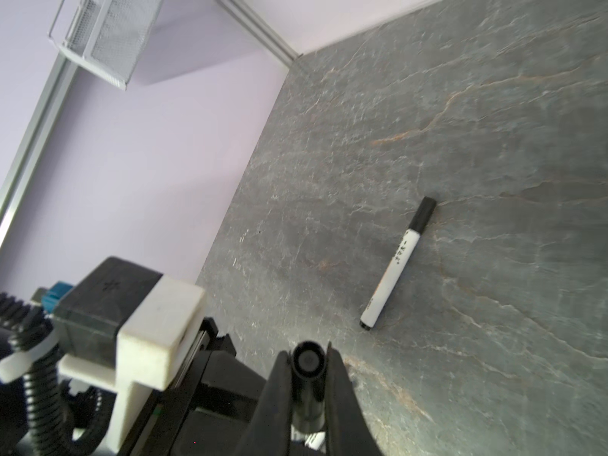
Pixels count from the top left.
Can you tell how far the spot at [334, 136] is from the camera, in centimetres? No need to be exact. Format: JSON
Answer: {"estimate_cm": 41}
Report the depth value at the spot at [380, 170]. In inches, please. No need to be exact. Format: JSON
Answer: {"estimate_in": 12}
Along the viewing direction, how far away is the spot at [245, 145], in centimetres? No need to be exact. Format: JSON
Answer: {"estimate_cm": 68}
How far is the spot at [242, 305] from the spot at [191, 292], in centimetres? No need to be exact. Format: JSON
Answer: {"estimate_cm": 38}
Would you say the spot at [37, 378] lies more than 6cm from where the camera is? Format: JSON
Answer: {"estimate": true}
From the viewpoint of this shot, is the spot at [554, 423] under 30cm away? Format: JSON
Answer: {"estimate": true}
